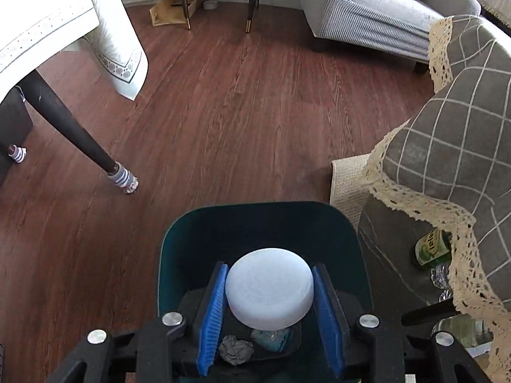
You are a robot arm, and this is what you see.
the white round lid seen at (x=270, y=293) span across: 38 millimeters.
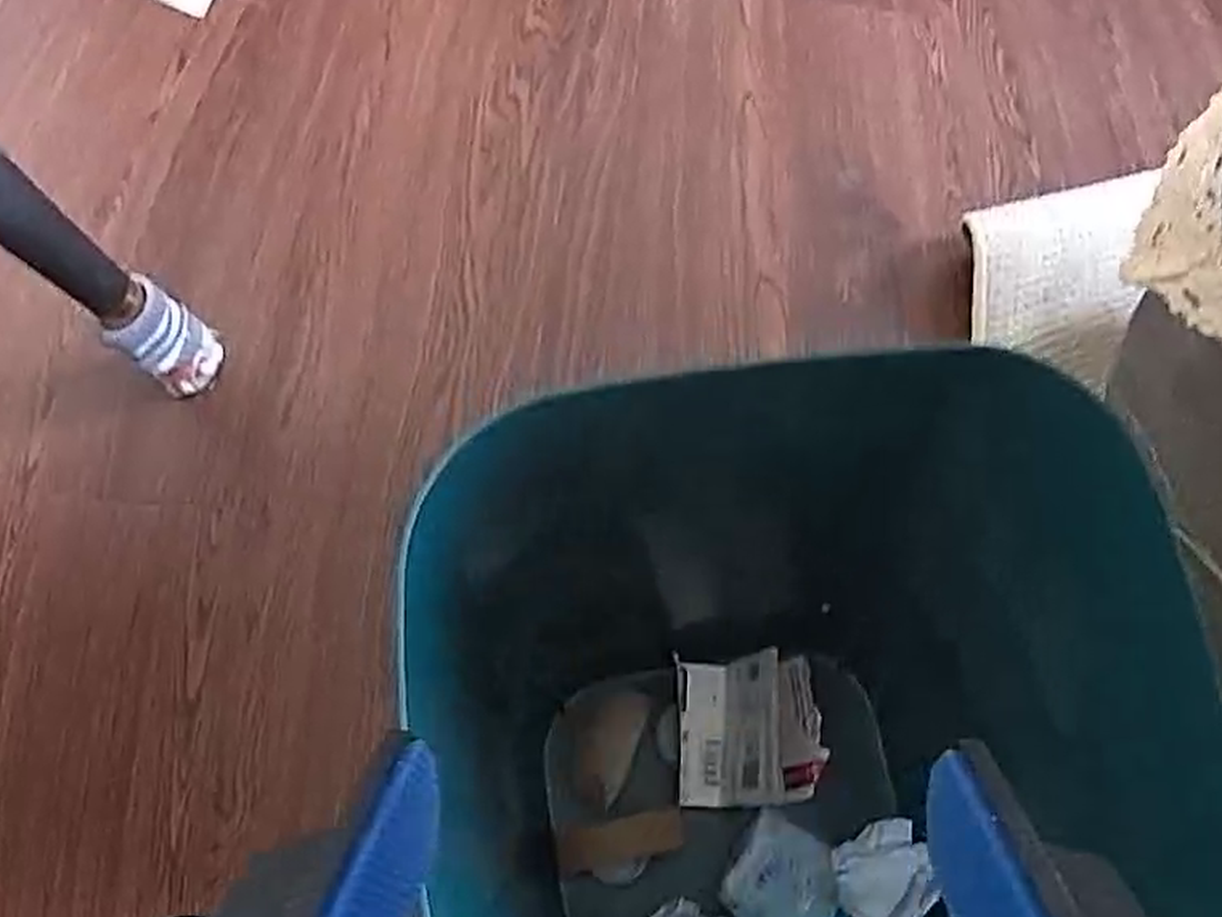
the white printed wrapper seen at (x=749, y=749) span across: 74 millimeters.
